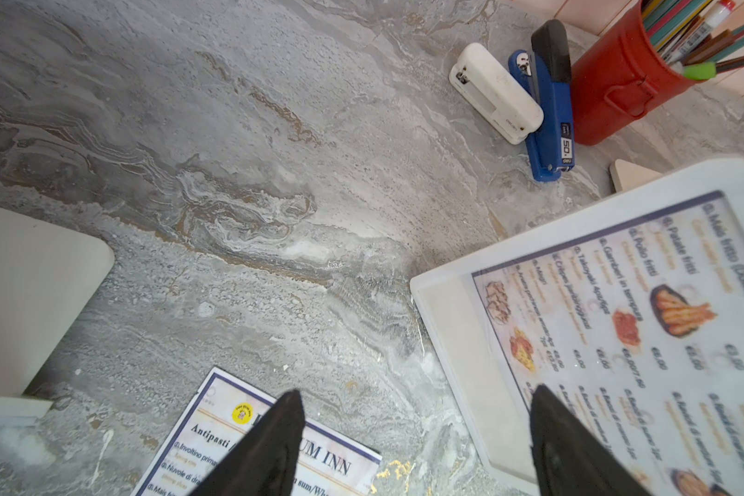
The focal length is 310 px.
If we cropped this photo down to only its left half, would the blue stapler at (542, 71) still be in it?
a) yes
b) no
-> b) no
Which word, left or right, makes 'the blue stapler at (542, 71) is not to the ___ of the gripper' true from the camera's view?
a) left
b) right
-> a) left
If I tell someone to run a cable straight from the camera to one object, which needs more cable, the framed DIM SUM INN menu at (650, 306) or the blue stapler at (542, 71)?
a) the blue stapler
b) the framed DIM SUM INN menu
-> a) the blue stapler
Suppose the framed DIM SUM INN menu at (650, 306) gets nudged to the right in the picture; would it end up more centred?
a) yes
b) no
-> b) no
